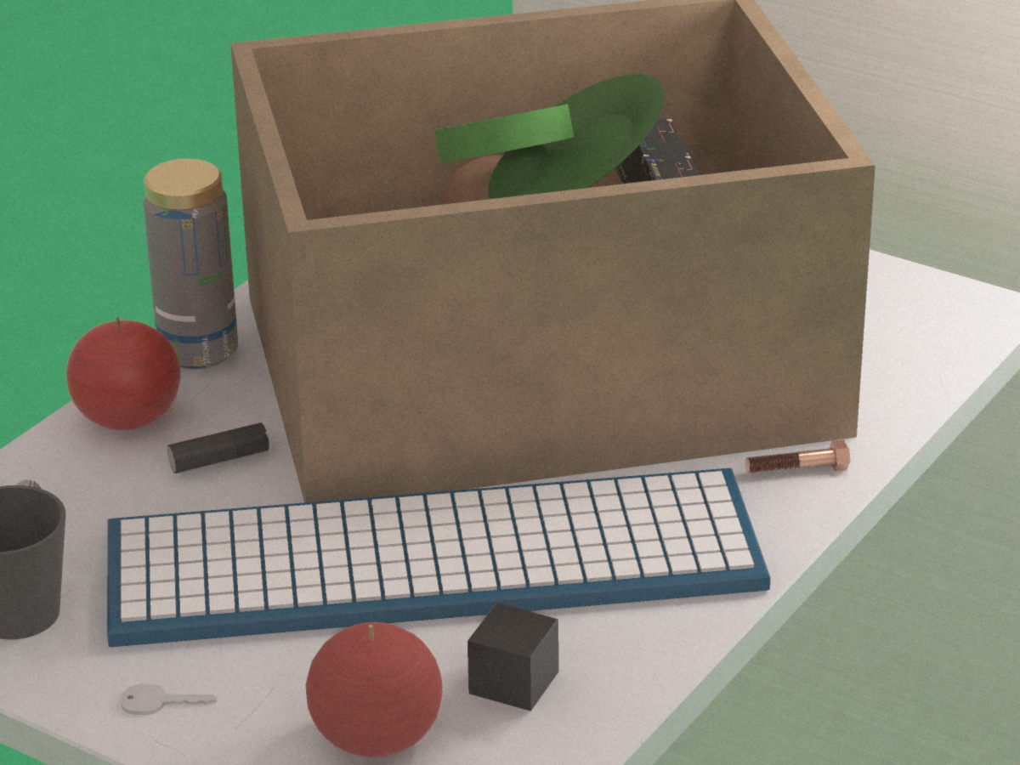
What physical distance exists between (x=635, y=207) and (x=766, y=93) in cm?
25.4

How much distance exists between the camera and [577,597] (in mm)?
1735

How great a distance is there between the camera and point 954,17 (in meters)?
2.115

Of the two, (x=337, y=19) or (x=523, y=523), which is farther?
(x=337, y=19)

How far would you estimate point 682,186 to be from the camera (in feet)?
5.807

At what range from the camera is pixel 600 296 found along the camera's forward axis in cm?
180.0

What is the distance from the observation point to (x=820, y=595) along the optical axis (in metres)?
2.478

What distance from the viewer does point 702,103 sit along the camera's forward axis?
206.9cm

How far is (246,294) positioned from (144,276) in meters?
1.926

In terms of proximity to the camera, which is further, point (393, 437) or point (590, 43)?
point (590, 43)

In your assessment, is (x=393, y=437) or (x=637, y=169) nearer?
(x=393, y=437)

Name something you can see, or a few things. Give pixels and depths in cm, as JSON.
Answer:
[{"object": "battery", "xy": [218, 447], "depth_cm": 187.8}, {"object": "key", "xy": [156, 699], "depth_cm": 166.1}]

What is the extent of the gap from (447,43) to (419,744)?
1.977ft

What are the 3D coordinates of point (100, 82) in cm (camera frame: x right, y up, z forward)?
(-70.4, 51.5, 455.9)

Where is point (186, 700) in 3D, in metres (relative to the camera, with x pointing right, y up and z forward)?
(-0.203, -0.199, 1.660)

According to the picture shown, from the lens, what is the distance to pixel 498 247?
1763mm

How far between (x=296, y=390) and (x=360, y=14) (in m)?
3.056

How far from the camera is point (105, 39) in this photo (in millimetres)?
4710
